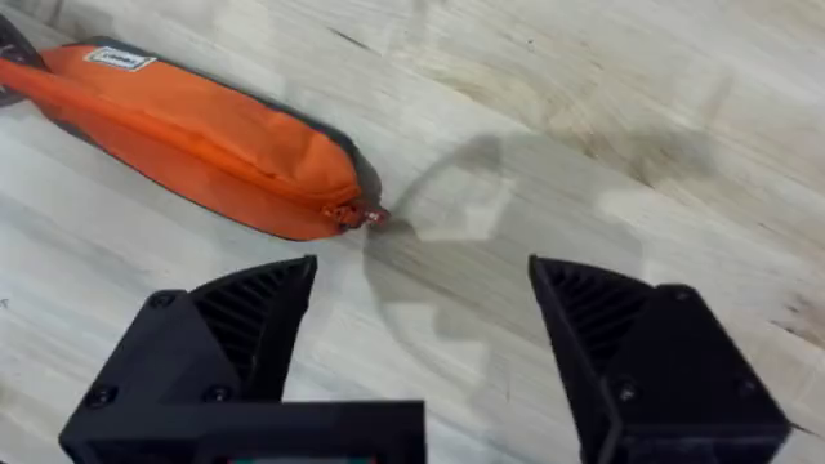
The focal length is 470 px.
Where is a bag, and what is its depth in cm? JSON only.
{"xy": [194, 135], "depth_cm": 27.0}
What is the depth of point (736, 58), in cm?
31.1
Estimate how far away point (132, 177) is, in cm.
36.4
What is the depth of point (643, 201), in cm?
32.8
